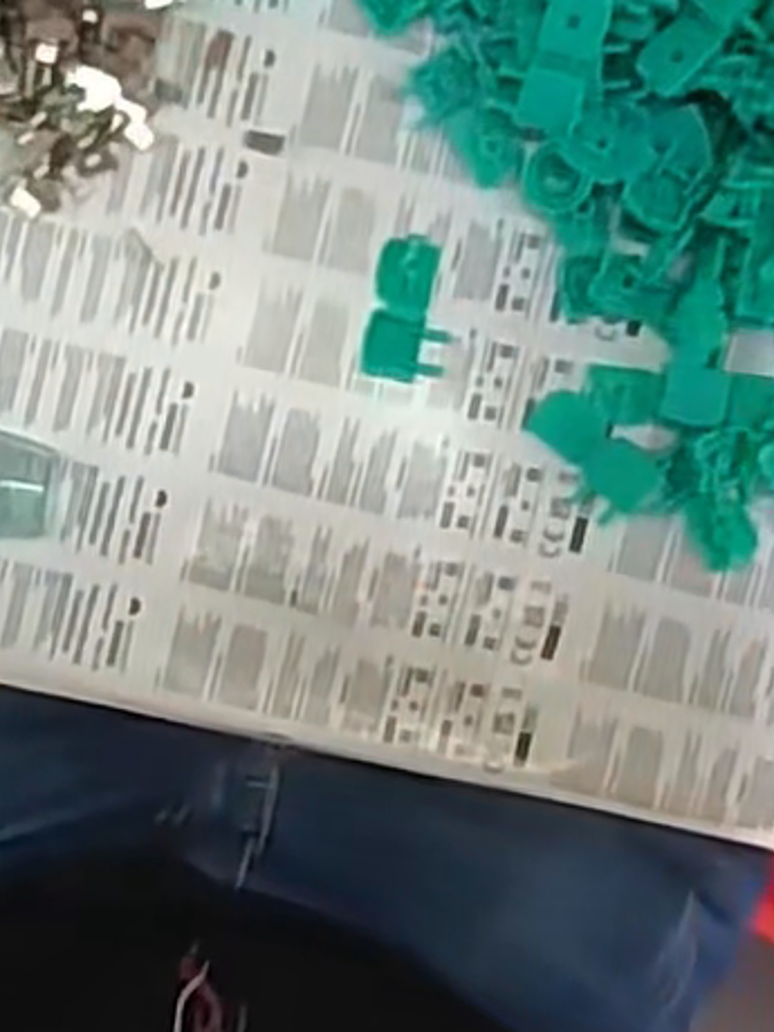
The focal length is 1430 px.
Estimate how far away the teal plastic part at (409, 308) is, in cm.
44.2
